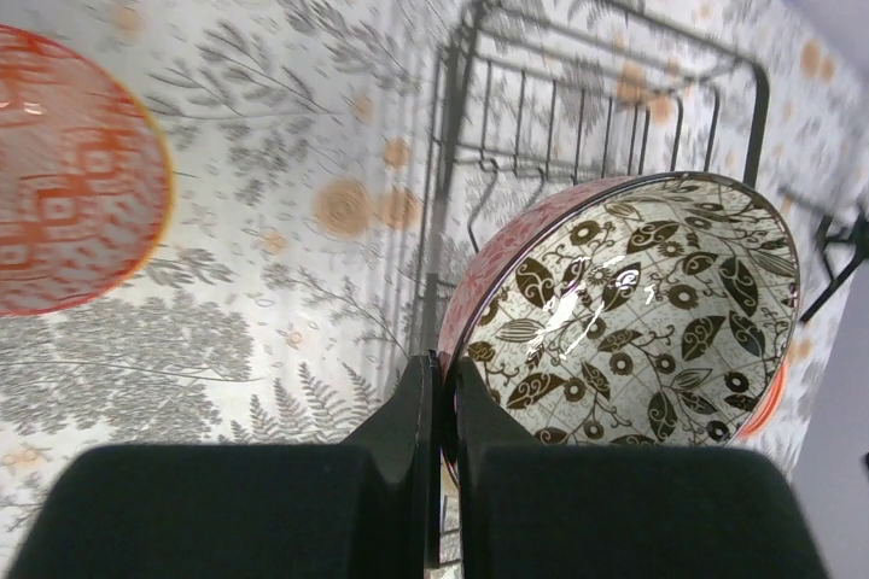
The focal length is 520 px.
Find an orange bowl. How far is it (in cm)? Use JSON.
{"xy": [56, 171], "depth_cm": 25.6}
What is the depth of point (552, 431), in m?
0.190
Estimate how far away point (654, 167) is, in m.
0.496
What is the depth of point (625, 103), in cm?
46.6
